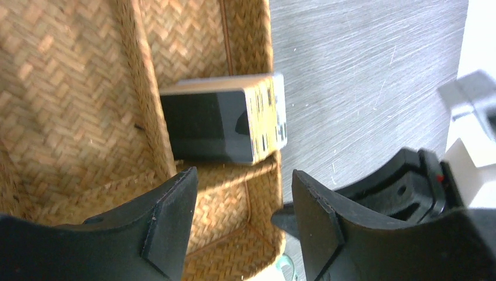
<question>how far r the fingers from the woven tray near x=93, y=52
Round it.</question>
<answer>Around 5 inches</answer>
